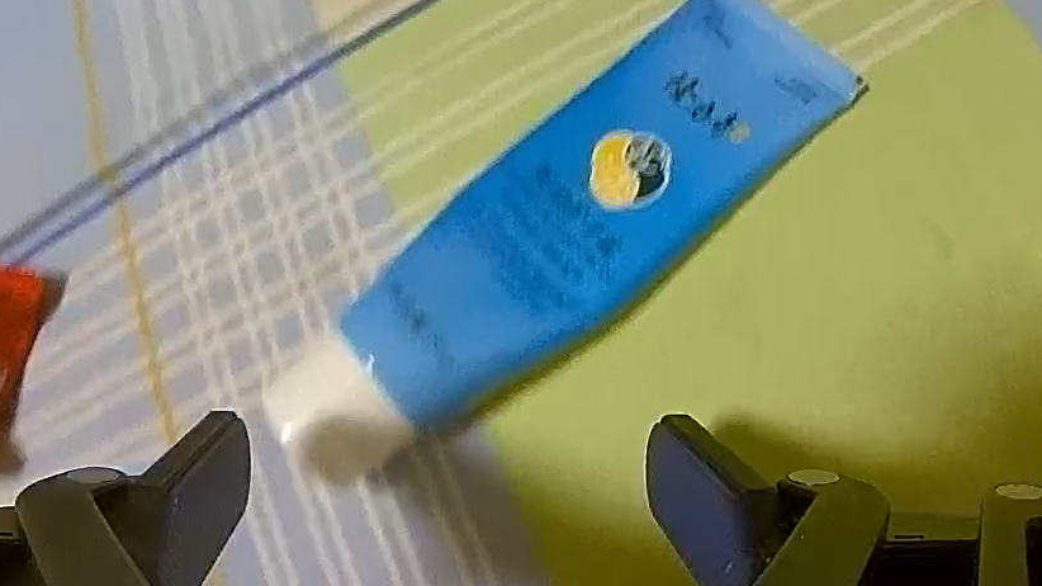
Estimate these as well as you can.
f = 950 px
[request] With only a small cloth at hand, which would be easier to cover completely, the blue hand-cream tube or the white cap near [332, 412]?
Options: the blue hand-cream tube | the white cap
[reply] the white cap
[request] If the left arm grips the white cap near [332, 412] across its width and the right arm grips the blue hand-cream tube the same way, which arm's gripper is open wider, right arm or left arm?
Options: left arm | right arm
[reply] right arm
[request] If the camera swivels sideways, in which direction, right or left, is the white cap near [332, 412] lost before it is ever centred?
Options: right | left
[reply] right
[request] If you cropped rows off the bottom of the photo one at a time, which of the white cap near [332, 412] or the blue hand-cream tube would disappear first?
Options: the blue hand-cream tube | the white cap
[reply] the white cap
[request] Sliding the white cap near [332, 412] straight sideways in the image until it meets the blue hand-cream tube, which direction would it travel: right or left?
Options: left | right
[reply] right
